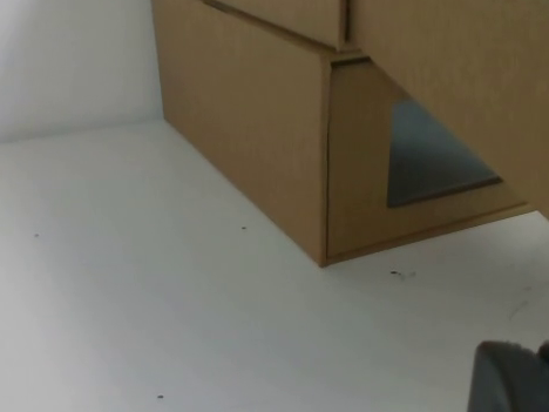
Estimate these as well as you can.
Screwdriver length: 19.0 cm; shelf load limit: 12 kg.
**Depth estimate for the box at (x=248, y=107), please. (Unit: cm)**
54.3

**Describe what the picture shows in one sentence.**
Brown cardboard boxes, one with a rectangular opening in its side, rest on a white surface with a few dark specks, next to a pale wall, with a dark object at the lower right edge.

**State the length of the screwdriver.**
19.0 cm

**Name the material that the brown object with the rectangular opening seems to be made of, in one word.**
Cardboard

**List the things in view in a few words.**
brown boxes, white surface, pale wall, dark gripper tip

